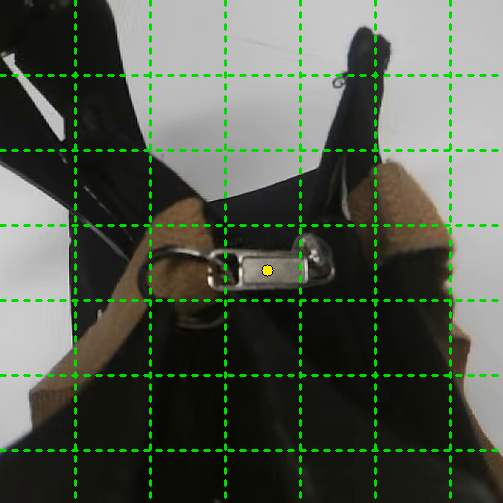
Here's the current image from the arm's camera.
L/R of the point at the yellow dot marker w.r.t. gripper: Right
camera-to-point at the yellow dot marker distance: 11.3 cm
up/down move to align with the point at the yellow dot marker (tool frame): 1.9 cm up
